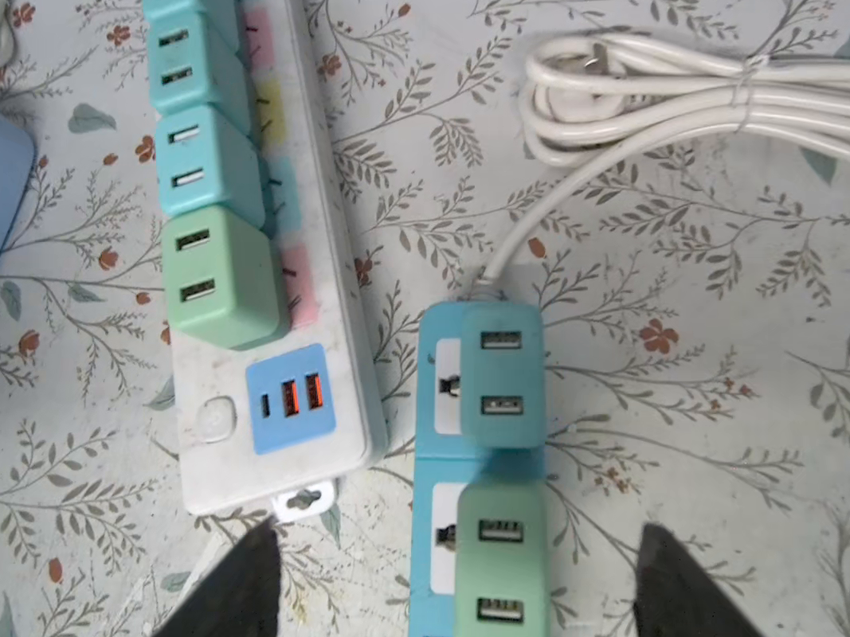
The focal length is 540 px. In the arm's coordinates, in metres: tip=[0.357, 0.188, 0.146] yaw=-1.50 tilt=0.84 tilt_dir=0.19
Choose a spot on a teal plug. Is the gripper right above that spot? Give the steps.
Teal plug: pixel (500, 375)
Going straight down, the gripper lands at: (484, 520)
Error right in the picture ≈ 0.007 m
Error up in the picture ≈ 0.038 m
Picture right, in the arm's axes = (cos(yaw), sin(yaw)) = (cos(-1.50), sin(-1.50)) = (0.071, -0.997)
Picture up, in the arm's axes = (-sin(yaw), cos(yaw)) = (0.997, 0.071)
Move = error right × picture right + error up × picture up = 0.007 × (0.071, -0.997) + 0.038 × (0.997, 0.071) = (0.038, -0.004) m
Target = tip + move = (0.357, 0.188) + (0.038, -0.004) = (0.395, 0.184) m
Distance to move = √(0.038² + (-0.004)²) = 0.038 m
Lined up (within 0.02 m)? 0.038 ≥ 0.02, so no
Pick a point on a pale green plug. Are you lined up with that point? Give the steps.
Pale green plug: pixel (500, 570)
Going straight down, the gripper lands at: (484, 520)
Error right in the picture ≈ 0.004 m
Error up in the picture ≈ -0.012 m
Picture right, in the arm's axes = (cos(yaw), sin(yaw)) = (cos(-1.50), sin(-1.50)) = (0.071, -0.997)
Picture up, in the arm's axes = (-sin(yaw), cos(yaw)) = (0.997, 0.071)
Move = error right × picture right + error up × picture up = 0.004 × (0.071, -0.997) + (-0.012) × (0.997, 0.071) = (-0.012, -0.005) m
Target = tip + move = (0.357, 0.188) + (-0.012, -0.005) = (0.345, 0.183) m
Distance to move = √((-0.012)² + (-0.005)²) = 0.013 m
Lined up (within 0.02 m)? 0.013 < 0.02, so yes
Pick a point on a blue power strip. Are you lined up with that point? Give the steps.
Blue power strip: pixel (426, 453)
Going straight down, the gripper lands at: (484, 520)
Error right in the picture ≈ -0.025 m
Error up in the picture ≈ 0.018 m
Picture right, in the arm's axes = (cos(yaw), sin(yaw)) = (cos(-1.50), sin(-1.50)) = (0.071, -0.997)
Picture up, in the arm's axes = (-sin(yaw), cos(yaw)) = (0.997, 0.071)
Move = error right × picture right + error up × picture up = -0.025 × (0.071, -0.997) + 0.018 × (0.997, 0.071) = (0.016, 0.026) m
Target = tip + move = (0.357, 0.188) + (0.016, 0.026) = (0.373, 0.214) m
Distance to move = √(0.016² + 0.026²) = 0.031 m
Lined up (within 0.02 m)? 0.031 ≥ 0.02, so no
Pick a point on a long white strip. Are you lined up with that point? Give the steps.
Long white strip: pixel (319, 198)
Going straight down, the gripper lands at: (484, 520)
Error right in the picture ≈ -0.074 m
Error up in the picture ≈ 0.119 m
Picture right, in the arm's axes = (cos(yaw), sin(yaw)) = (cos(-1.50), sin(-1.50)) = (0.071, -0.997)
Picture up, in the arm's axes = (-sin(yaw), cos(yaw)) = (0.997, 0.071)
Move = error right × picture right + error up × picture up = -0.074 × (0.071, -0.997) + 0.119 × (0.997, 0.071) = (0.113, 0.082) m
Target = tip + move = (0.357, 0.188) + (0.113, 0.082) = (0.470, 0.270) m
Distance to move = √(0.113² + 0.082²) = 0.140 m
Lined up (within 0.02 m)? 0.140 ≥ 0.02, so no
